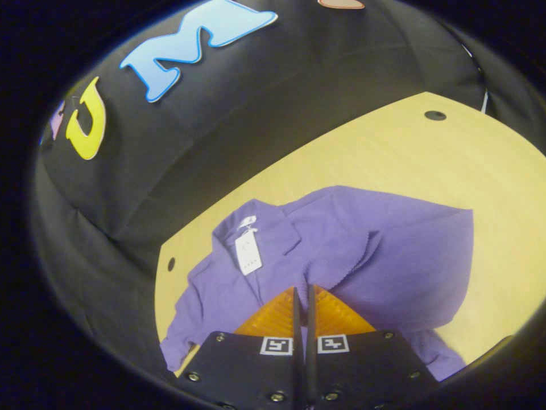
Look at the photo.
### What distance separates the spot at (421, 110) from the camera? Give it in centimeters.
28 centimeters

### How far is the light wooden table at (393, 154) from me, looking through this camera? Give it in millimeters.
266 millimeters

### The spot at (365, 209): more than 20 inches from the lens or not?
no

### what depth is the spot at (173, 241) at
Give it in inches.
23 inches

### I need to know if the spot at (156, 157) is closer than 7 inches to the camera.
no

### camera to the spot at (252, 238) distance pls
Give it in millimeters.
335 millimeters

